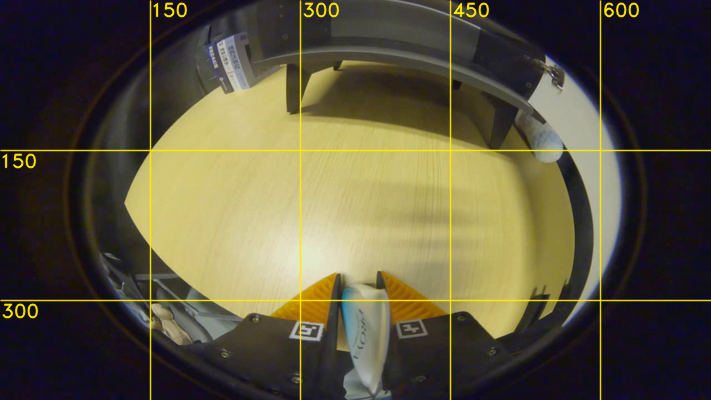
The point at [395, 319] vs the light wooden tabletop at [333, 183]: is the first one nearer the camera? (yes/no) Yes.
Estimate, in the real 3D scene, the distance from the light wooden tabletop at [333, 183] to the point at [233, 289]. 171 mm.
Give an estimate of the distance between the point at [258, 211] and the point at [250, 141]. 133 mm.
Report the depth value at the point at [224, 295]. 135 mm.
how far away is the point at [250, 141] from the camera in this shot 215 mm.
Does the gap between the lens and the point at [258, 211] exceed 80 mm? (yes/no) Yes.
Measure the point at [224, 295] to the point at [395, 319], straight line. 181 mm.
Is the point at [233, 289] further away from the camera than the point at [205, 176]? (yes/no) No.
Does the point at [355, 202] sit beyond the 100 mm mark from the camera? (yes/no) Yes.
